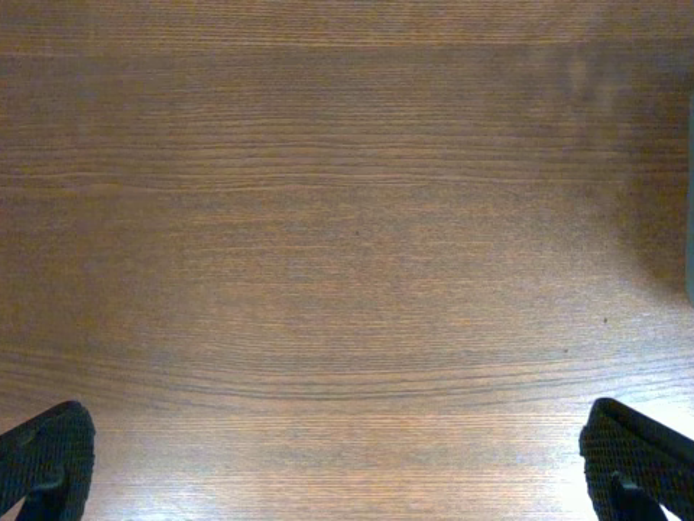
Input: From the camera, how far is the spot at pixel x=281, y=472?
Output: 365 millimetres
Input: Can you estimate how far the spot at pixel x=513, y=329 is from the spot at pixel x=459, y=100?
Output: 178 millimetres
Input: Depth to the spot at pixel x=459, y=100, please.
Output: 351 millimetres
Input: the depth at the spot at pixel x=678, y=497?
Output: 68 millimetres
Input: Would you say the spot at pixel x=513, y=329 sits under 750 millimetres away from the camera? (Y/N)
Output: Y
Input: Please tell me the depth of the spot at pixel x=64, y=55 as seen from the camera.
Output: 361 millimetres
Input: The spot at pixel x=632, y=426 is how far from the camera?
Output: 82 millimetres
